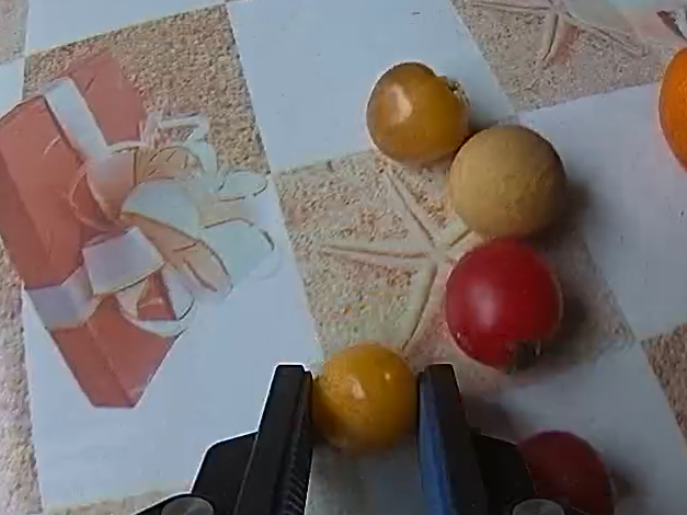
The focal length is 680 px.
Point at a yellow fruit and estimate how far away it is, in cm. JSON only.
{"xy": [507, 178], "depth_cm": 13.3}
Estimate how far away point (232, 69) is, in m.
0.18
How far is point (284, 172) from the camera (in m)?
0.16
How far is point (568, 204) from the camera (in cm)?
15.4
